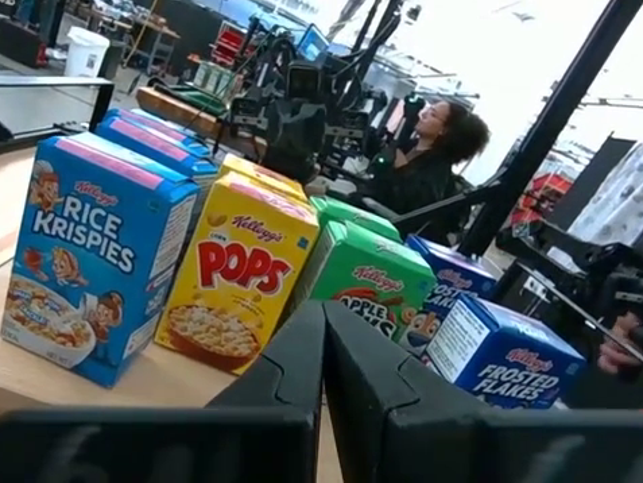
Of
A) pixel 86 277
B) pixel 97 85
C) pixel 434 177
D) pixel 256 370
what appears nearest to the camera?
pixel 256 370

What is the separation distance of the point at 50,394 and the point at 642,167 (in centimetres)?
377.7

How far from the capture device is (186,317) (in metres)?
0.287

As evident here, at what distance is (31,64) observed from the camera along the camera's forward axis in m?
4.559

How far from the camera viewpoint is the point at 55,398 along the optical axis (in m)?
0.217

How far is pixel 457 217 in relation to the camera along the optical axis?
78.5 centimetres

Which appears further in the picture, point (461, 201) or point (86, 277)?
point (461, 201)

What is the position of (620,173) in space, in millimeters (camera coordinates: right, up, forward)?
(2129, 487, 3285)

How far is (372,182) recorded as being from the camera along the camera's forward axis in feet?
6.799

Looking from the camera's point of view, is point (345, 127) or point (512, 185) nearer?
point (345, 127)

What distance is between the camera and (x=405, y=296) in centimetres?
28.9

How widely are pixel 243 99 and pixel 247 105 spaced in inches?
0.40

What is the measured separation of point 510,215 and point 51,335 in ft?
2.405

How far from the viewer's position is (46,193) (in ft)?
0.675

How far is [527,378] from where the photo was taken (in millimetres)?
273

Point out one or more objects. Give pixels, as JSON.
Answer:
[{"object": "person", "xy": [433, 139]}]

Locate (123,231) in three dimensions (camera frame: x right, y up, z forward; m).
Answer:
(-0.099, 0.005, 0.209)

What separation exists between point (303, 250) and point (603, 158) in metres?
3.923
